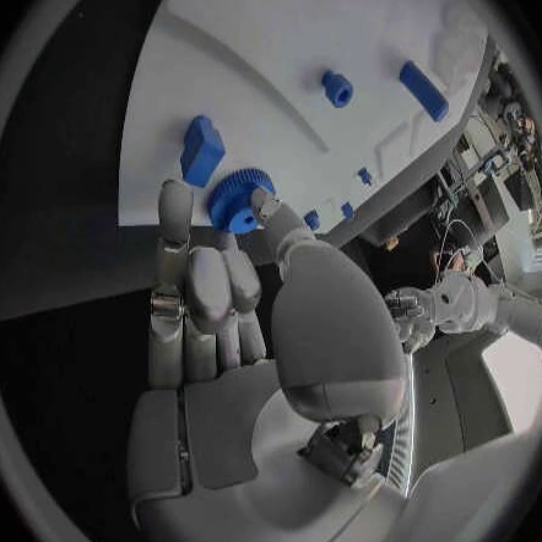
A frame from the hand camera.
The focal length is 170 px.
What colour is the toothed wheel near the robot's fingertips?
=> The toothed wheel is blue.
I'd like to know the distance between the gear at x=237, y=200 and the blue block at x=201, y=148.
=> 0.063 meters
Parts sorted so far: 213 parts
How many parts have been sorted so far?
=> So far, 213 parts have been sorted.
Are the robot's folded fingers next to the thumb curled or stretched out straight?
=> Curled
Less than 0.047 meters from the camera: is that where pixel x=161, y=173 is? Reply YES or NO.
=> NO
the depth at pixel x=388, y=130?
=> 0.127 meters
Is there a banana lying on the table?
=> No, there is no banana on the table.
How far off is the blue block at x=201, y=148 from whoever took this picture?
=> 0.057 meters
